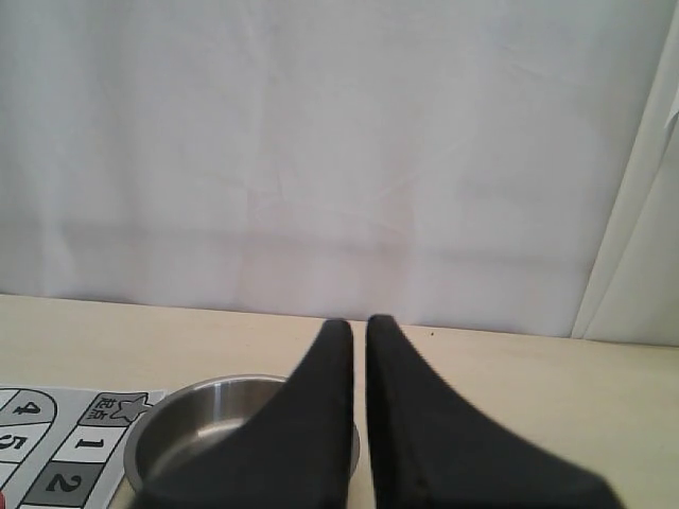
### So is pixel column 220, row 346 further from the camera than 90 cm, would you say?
No.

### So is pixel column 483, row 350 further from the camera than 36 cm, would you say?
Yes.

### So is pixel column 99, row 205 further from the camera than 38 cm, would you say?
Yes.

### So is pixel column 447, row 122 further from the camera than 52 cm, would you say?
Yes.

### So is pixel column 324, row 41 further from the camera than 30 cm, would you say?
Yes.

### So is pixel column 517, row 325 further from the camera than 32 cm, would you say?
Yes.

